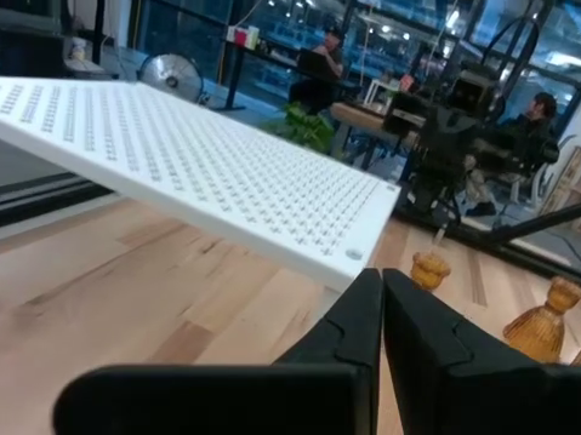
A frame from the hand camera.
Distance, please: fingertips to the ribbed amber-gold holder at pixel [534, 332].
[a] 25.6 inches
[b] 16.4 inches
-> [b] 16.4 inches
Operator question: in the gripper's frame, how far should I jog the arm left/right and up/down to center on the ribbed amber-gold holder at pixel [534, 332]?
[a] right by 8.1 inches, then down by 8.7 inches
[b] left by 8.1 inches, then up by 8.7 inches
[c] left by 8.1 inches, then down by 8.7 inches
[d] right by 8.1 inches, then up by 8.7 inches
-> [a] right by 8.1 inches, then down by 8.7 inches
